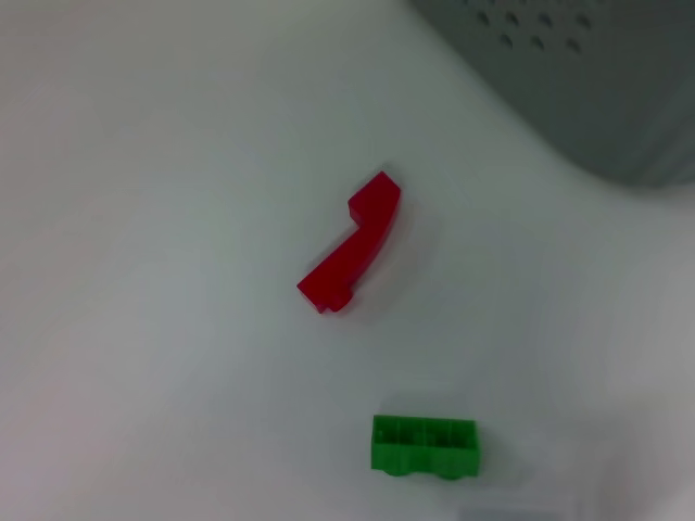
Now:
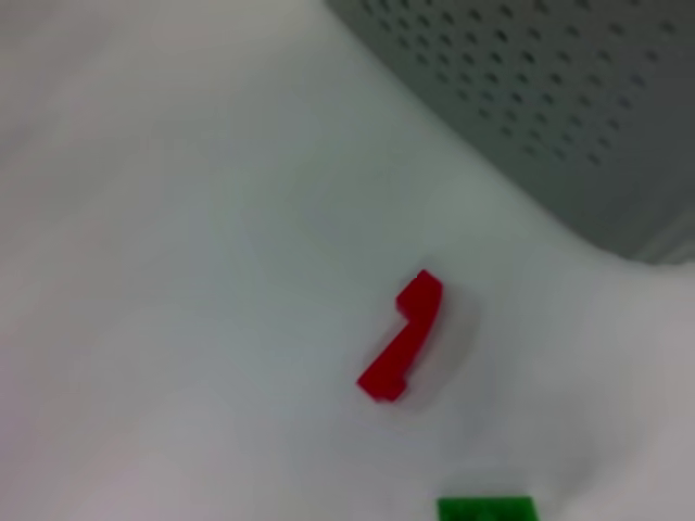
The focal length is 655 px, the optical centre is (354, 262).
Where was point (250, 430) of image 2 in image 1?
[181, 331]
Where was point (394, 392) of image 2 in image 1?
[339, 301]
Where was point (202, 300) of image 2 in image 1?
[141, 191]
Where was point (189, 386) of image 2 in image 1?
[119, 282]
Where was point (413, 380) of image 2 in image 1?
[362, 291]
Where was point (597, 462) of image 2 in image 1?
[548, 390]
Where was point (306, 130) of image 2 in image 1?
[270, 17]
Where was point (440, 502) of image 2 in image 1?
[376, 418]
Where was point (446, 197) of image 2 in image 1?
[417, 100]
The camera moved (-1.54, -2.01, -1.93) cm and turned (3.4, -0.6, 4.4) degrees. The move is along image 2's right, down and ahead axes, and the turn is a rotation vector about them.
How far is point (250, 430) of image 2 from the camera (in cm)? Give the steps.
Match in image 1: (181, 331)
Lens distortion: small
Corrected for the turn = (181, 331) rotated by (-3.4, 0.6, -4.4) degrees = (194, 383)
Disparity in x = 194 - 250 = -56 px
Pixels from centre = 194 - 354 = -160 px
Depth = (focal length * move right - pixels from centre * move ahead) / disparity = (655 * (-1.54) - (-160) * (-1.93)) / (-56) = (-1008.7 - 308.8) / (-56) = -1317.5 / (-56) = 23.5 cm
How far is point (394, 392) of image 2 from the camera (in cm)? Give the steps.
Match in image 1: (339, 301)
Lens distortion: small
Corrected for the turn = (339, 301) rotated by (-3.4, 0.6, -4.4) degrees = (350, 341)
Disparity in y = 341 - 392 = -51 px
Pixels from centre = 341 - 262 = 79 px
Depth = (focal length * move down - pixels from centre * move ahead) / disparity = (655 * (-2.01) - 79 * (-1.93)) / (-51) = (-1316.55 - (-152.47)) / (-51) = -1164.08 / (-51) = 22.8 cm
